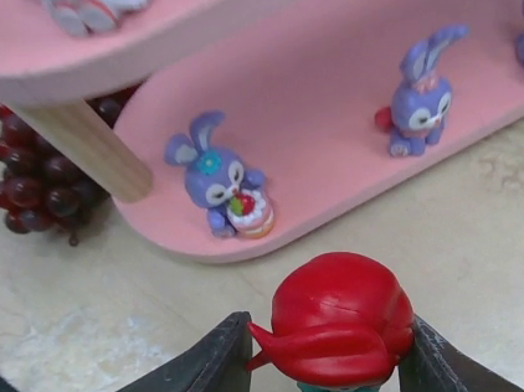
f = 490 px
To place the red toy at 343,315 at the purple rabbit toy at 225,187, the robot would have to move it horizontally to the left in the image.
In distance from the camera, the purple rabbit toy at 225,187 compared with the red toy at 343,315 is farther.
